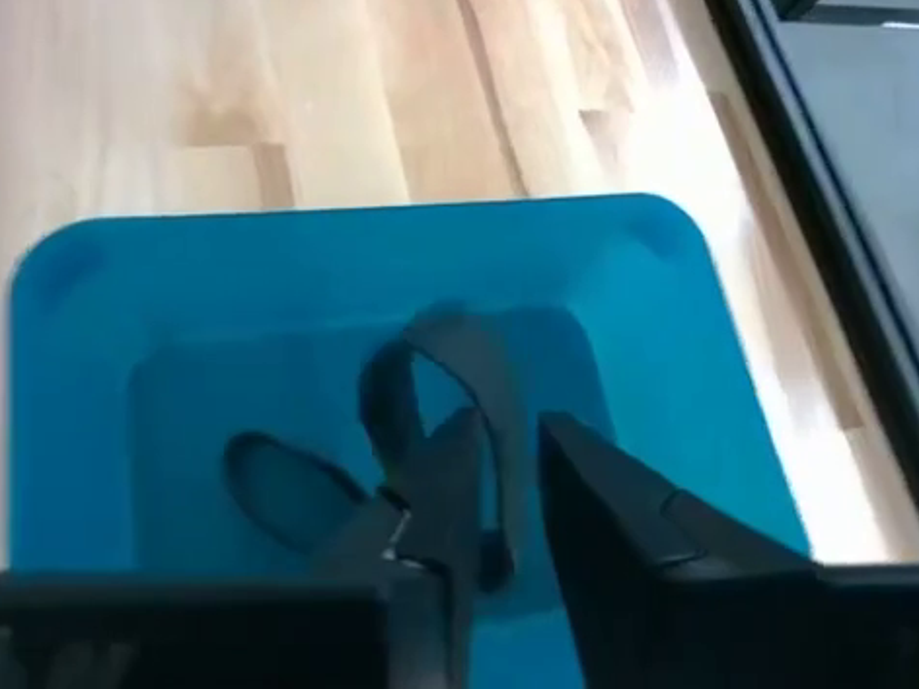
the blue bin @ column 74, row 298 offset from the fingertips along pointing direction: 5.4 cm.
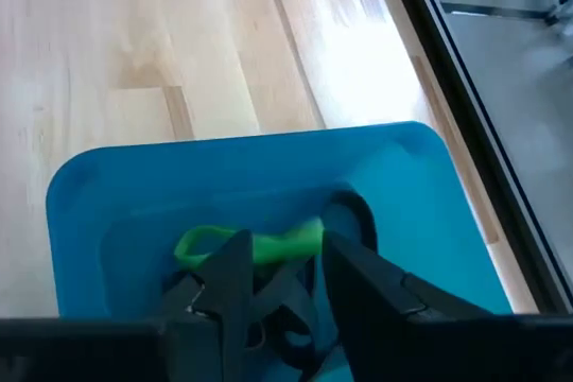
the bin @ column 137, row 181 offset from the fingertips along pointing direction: 4.2 cm.
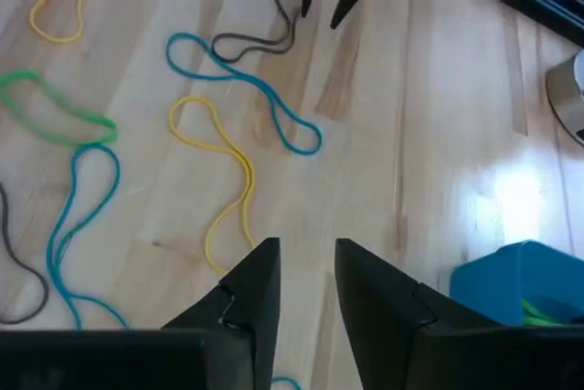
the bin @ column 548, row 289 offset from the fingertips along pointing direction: 16.4 cm.
